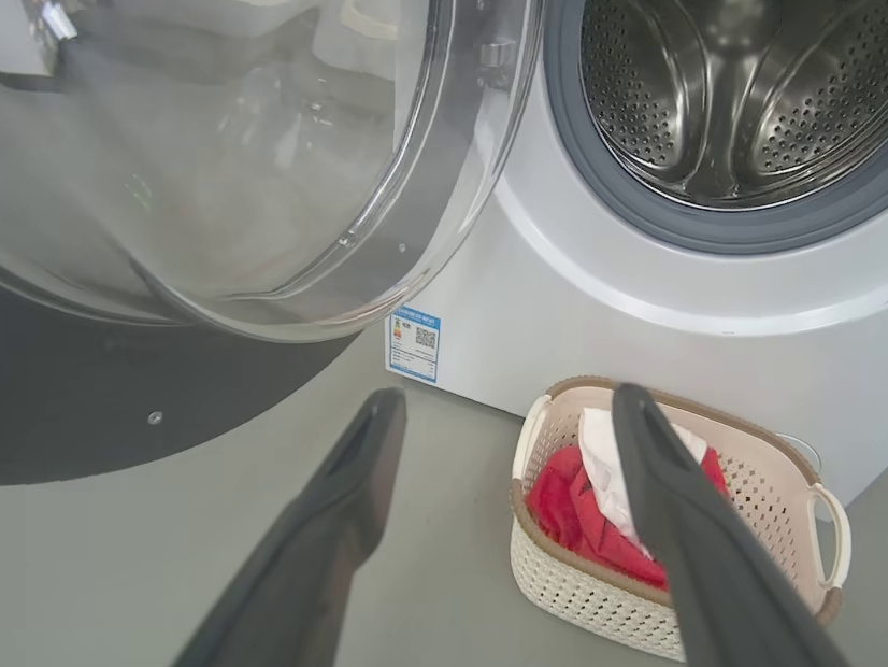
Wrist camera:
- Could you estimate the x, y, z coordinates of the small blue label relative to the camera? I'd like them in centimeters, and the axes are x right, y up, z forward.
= (-10.9, -1.8, 62.9)
